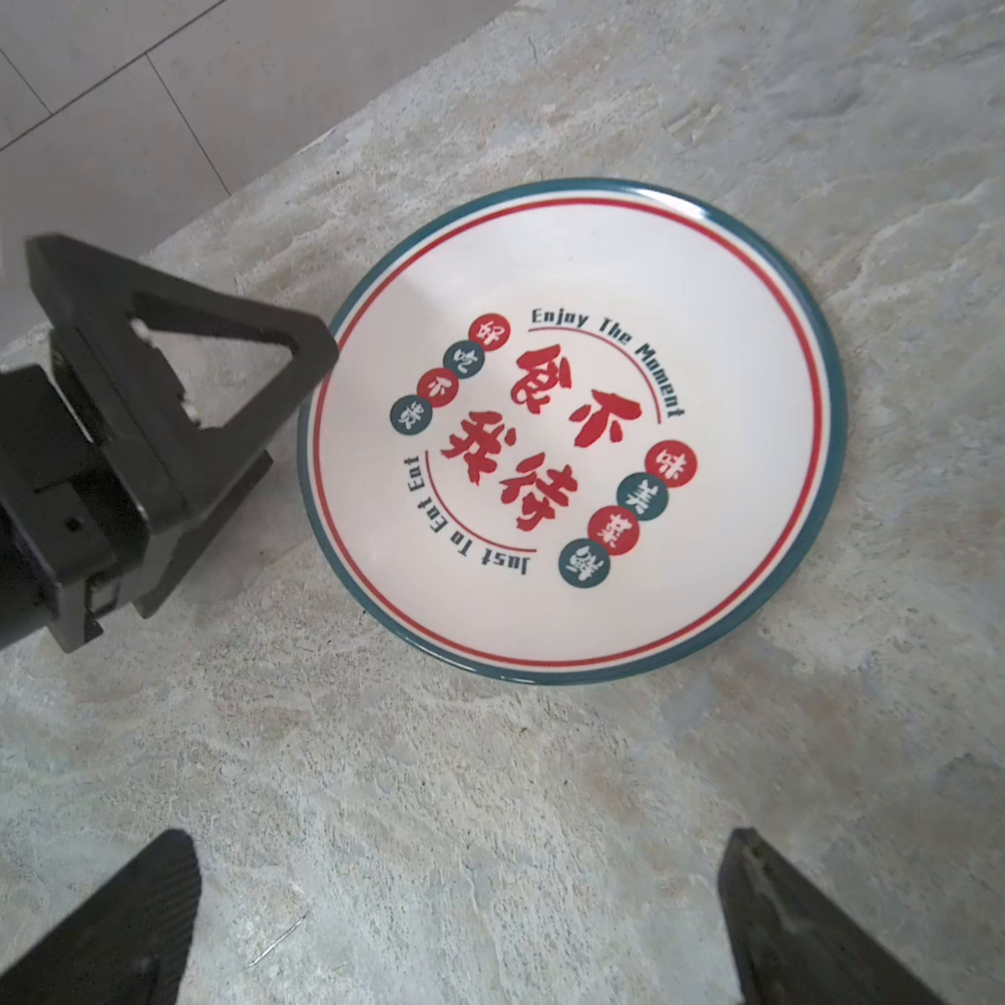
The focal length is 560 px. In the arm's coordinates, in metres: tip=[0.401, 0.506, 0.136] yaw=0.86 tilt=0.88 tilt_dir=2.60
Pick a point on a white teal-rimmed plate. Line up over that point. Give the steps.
White teal-rimmed plate: at (575, 413)
Where the gripper would land: (498, 830)
Error right in the image ≈ 0.038 m
Error up in the image ≈ 0.142 m
Image right, in the arm's axes = (cos(yaw), sin(yaw)) = (cos(0.86), sin(0.86)) = (0.652, 0.758)
Image up, in the arm's axes = (-sin(yaw), cos(yaw)) = (-0.758, 0.652)
Move = error right × image right + error up × image up = 0.038 × (0.652, 0.758) + 0.142 × (-0.758, 0.652) = (-0.083, 0.121) m
New position = tip + move = (0.401, 0.506) + (-0.083, 0.121) = (0.318, 0.627) m
Length of the move = √((-0.083)² + 0.121²) = 0.147 m
Already lined up (within 0.02 m)? 0.147 ≥ 0.02, so no
